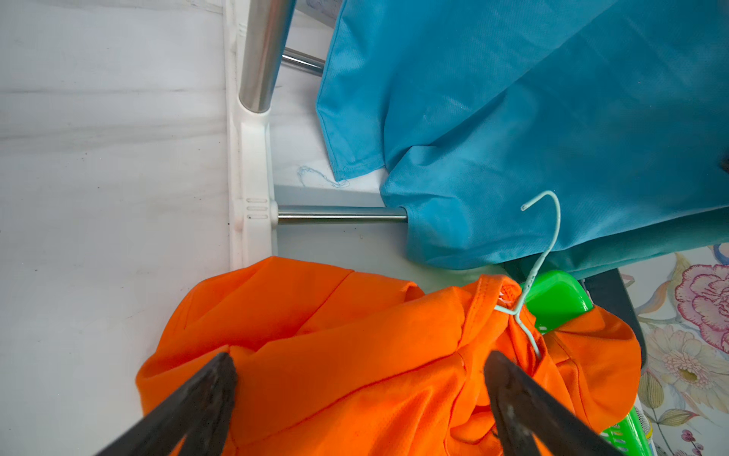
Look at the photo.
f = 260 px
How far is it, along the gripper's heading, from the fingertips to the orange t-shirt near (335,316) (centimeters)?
The orange t-shirt near (335,316) is 3.9 centimeters ahead.
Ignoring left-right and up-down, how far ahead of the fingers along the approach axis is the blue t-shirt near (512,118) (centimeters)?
21.2 centimeters more.
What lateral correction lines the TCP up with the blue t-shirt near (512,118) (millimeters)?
Looks like 153 millimeters to the right.
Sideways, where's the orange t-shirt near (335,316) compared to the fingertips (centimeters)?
1.4 centimeters to the left.
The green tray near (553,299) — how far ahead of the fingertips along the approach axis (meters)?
0.172 meters more.
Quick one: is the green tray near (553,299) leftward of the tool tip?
no
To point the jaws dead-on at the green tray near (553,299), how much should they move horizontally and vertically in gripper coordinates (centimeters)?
It's 23.0 centimeters to the right and 12.8 centimeters down in the gripper's frame.
